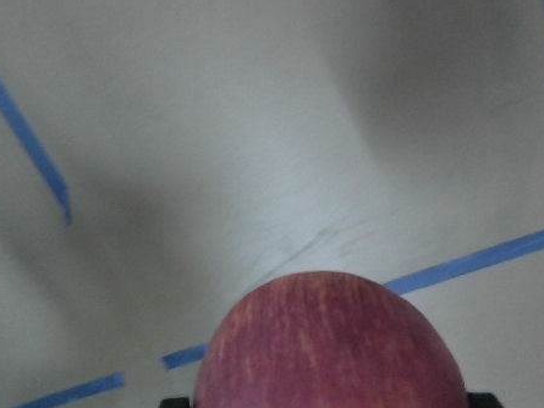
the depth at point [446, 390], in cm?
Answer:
13.0 cm
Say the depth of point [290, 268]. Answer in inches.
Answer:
11.5 in
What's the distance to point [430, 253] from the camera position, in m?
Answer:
0.276 m
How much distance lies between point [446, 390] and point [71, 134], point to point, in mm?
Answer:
218 mm
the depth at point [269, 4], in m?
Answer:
0.240 m
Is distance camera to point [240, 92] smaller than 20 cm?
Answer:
no
